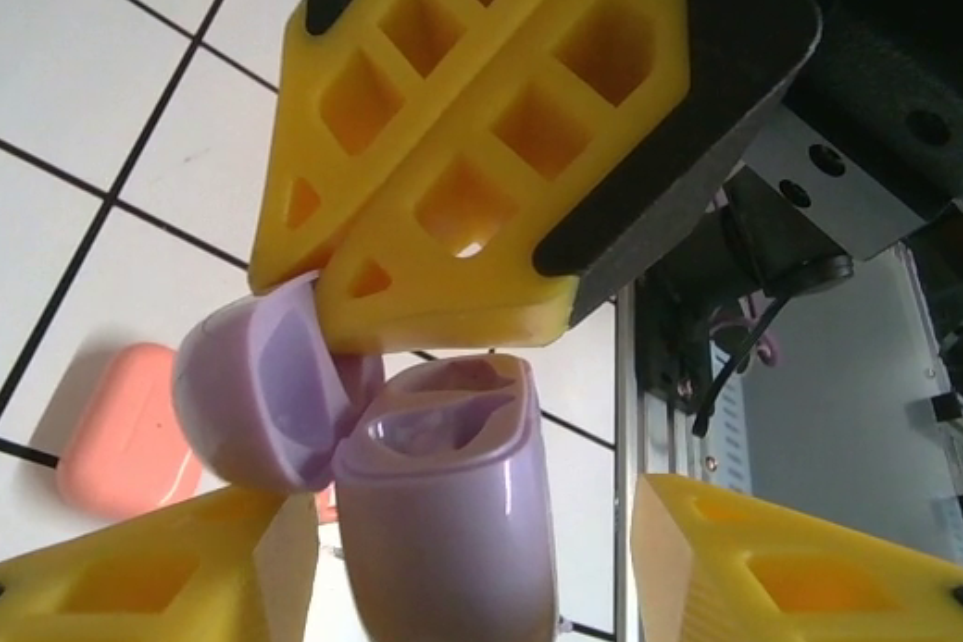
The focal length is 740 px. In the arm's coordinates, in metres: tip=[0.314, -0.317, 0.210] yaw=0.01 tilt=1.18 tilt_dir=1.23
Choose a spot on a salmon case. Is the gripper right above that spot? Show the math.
Salmon case: at (126, 422)
Going straight down, the gripper lands at: (61, 634)
Gap right in the picture ≈ -0.002 m
Gap up in the picture ≈ 0.060 m
Picture right, in the arm's axes = (cos(yaw), sin(yaw)) = (cos(0.01), sin(0.01)) = (1.000, 0.010)
Picture up, in the arm's axes = (-sin(yaw), cos(yaw)) = (-0.010, 1.000)
Move = gap right * picture right + gap up * picture up = -0.002 * (1.000, 0.010) + 0.060 * (-0.010, 1.000) = (-0.003, 0.060) m
Target = tip + move = (0.314, -0.317) + (-0.003, 0.060) = (0.311, -0.257) m
Length of the move = sqrt((-0.003)^2 + 0.060^2) = 0.060 m
Lined up (within 0.02 m)? 0.060 >= 0.02, so no
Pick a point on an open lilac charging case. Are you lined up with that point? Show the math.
Open lilac charging case: at (441, 524)
Going straight down, the gripper lands at: (61, 634)
Gap right in the picture ≈ -0.021 m, ignoring height (the point only appears right of the landing spot because of the viewpoint)
Gap up in the picture ≈ -0.009 m, ignoring height (the point only appears above the landing spot because of the viewpoint)
Picture right, in the arm's axes = (cos(yaw), sin(yaw)) = (cos(0.01), sin(0.01)) = (1.000, 0.010)
Picture up, in the arm's axes = (-sin(yaw), cos(yaw)) = (-0.010, 1.000)
Move = gap right * picture right + gap up * picture up = -0.021 * (1.000, 0.010) + (-0.009) * (-0.010, 1.000) = (-0.021, -0.009) m
Target = tip + move = (0.314, -0.317) + (-0.021, -0.009) = (0.293, -0.326) m
Length of the move = sqrt((-0.021)^2 + (-0.009)^2) = 0.023 m
Lined up (within 0.02 m)? 0.023 >= 0.02, so no
